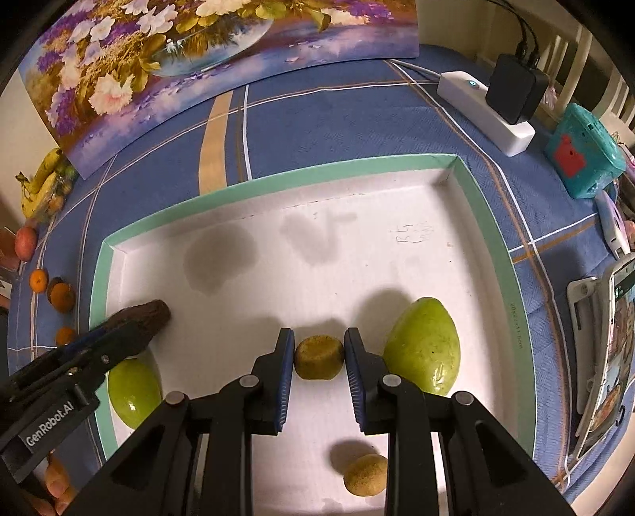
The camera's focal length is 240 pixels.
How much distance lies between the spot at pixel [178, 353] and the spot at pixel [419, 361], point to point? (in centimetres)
14.8cm
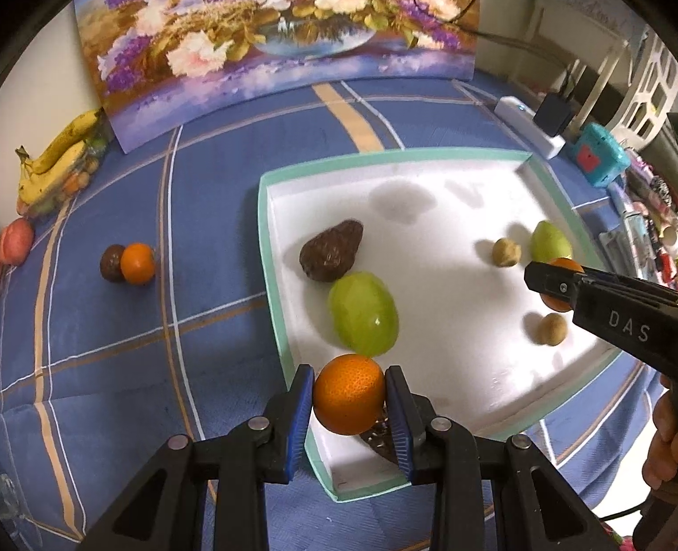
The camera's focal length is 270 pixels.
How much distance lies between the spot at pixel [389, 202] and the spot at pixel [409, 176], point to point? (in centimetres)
4.1cm
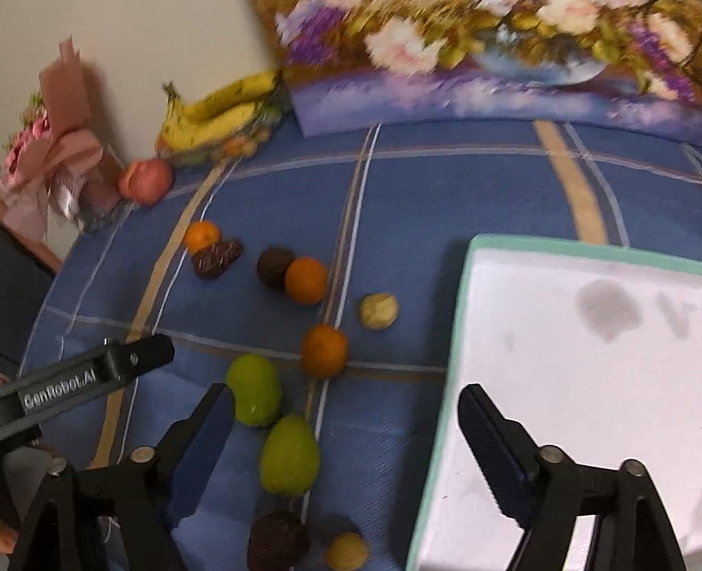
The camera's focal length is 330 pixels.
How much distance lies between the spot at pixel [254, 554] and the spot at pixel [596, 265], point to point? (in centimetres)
30.2cm
